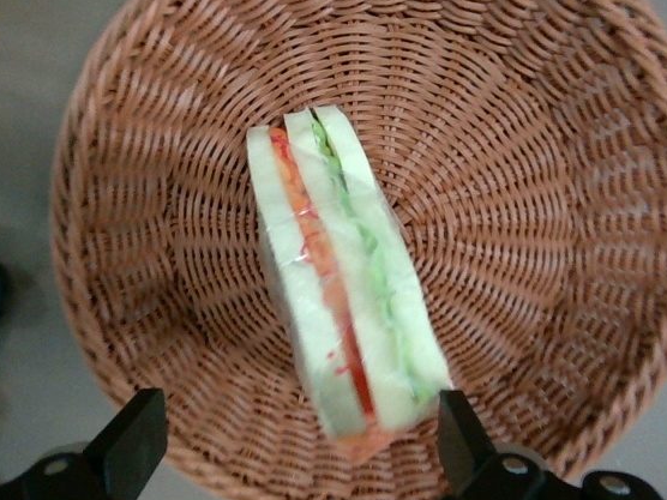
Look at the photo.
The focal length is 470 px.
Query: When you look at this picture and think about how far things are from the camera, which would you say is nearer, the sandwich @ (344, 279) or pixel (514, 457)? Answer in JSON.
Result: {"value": "pixel (514, 457)"}
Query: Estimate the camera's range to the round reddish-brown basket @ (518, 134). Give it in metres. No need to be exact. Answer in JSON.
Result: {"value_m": 0.23}
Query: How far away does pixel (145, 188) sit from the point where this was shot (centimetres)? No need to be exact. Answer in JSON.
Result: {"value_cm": 24}
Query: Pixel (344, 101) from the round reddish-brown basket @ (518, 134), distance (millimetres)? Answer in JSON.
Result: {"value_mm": 90}
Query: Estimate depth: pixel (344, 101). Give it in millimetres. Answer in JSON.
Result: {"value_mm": 234}
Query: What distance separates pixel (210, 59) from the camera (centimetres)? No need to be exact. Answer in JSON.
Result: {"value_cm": 22}
